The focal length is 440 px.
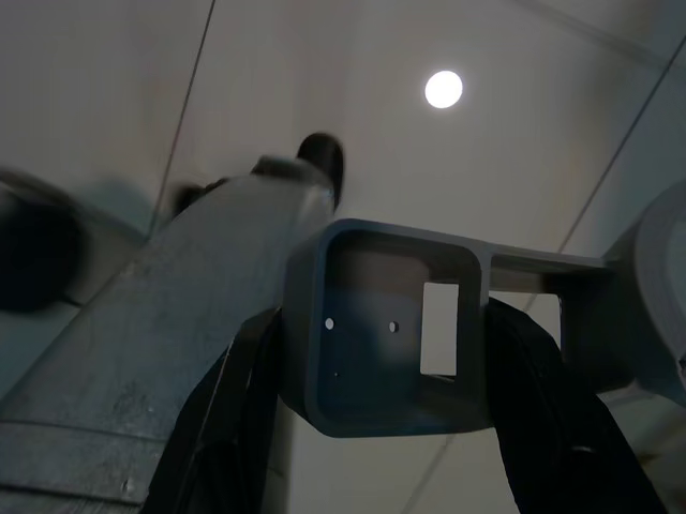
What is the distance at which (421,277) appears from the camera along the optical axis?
0.12 m

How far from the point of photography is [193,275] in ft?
0.47

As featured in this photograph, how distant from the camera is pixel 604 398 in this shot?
0.359 feet

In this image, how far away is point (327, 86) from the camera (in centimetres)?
60.3

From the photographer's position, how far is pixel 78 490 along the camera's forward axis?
0.09 meters

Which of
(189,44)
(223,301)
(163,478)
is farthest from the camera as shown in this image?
(189,44)

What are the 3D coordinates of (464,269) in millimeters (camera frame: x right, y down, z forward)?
(30, 4, 109)

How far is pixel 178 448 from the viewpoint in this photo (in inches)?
2.73

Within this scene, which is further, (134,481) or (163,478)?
(134,481)

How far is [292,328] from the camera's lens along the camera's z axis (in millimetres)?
96

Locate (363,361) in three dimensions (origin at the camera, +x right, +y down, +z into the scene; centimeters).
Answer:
(0.5, 2.8, 11.0)

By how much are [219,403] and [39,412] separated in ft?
0.19

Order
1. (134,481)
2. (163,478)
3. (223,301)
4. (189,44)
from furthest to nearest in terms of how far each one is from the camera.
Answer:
(189,44) > (223,301) > (134,481) > (163,478)

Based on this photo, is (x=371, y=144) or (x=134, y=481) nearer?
(x=134, y=481)

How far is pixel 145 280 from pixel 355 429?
8.6 centimetres

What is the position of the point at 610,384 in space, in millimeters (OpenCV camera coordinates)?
(67, 33, 109)

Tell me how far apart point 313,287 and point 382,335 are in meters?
0.03

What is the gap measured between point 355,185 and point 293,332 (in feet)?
1.76

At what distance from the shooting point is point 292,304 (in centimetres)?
9.9

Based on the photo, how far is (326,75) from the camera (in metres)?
0.60

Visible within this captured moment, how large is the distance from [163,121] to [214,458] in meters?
0.63

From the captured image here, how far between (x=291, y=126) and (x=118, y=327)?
20.65 inches

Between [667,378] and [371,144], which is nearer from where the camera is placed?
[667,378]
